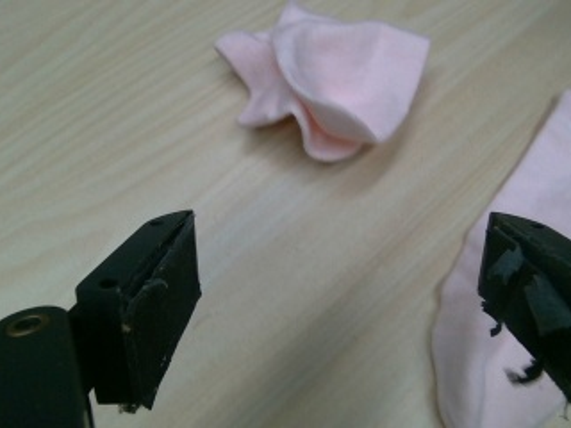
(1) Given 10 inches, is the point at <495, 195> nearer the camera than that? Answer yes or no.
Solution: yes
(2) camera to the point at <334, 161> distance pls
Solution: 18.8 centimeters
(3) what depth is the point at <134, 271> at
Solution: 7.2 centimeters
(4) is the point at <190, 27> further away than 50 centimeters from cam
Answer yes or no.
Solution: no
